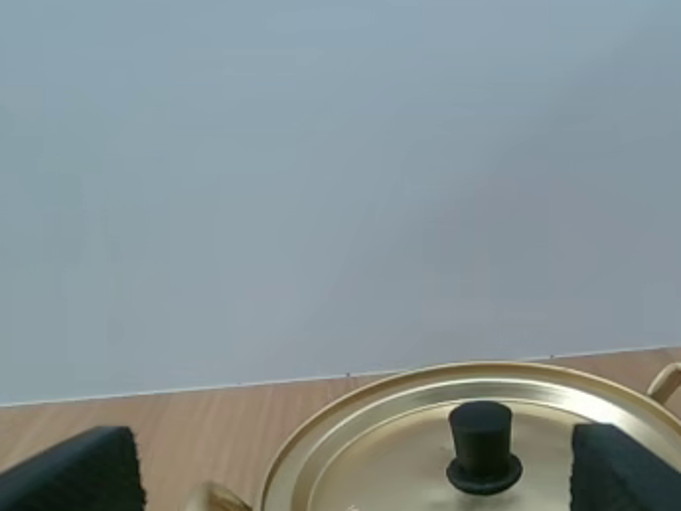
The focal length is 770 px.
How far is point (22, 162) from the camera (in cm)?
43.9
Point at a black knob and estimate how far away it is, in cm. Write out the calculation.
Position in the image: (486, 466)
Edge pixels: (484, 401), (484, 494)
Size in pixels = 494 - 401 = 93 px
Real size: about 3.2 cm
Distance from the camera = focal length * real size / size in pixels = 770 * 3.2 / 93 = 26.5 cm
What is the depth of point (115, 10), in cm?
41.5
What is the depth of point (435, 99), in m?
0.449
